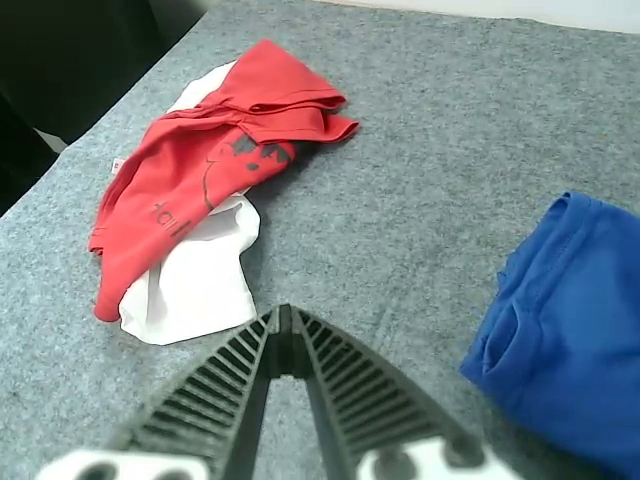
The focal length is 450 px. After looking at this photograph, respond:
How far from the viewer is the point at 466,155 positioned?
0.373 m

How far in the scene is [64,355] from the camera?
1.094ft

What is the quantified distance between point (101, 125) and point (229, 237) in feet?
0.832

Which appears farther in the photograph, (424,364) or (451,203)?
(451,203)

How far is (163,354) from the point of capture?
1.050 feet

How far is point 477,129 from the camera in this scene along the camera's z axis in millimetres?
388

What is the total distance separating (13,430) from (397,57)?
45.8 cm

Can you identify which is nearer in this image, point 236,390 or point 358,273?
point 236,390

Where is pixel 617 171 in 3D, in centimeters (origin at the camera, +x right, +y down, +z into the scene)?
(22.4, -5.2, 33.9)

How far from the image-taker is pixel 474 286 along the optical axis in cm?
30.7

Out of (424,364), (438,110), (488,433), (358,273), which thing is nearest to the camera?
(488,433)

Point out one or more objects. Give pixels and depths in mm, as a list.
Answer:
- crumpled red shirt (201, 170): 367 mm
- white shirt (201, 286): 320 mm

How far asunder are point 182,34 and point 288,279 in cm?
41.5

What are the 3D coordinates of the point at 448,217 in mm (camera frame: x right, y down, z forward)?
(99, -18, 342)

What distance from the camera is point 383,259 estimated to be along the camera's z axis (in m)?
0.331

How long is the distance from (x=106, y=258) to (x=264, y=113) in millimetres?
172

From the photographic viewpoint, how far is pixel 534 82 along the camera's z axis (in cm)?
40.7

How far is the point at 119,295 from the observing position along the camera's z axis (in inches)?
12.53
